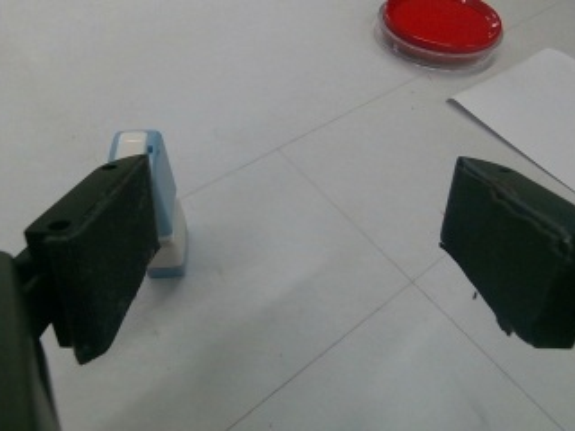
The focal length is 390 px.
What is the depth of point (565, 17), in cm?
28.4
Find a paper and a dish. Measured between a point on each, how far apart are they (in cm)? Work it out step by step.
Paper: at (572, 126), depth: about 21.4 cm
Dish: at (441, 29), depth: about 24.7 cm
Gap in the image plane: about 9.1 cm
Depth gap = 24.7 - 21.4 = 3.3 cm
Straight-line distance = sqrt(gap in the image plane^2 + depth gap^2) = sqrt(9.1^2 + 3.3^2) = 9.7 cm
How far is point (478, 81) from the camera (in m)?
0.236
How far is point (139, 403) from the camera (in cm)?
13.0
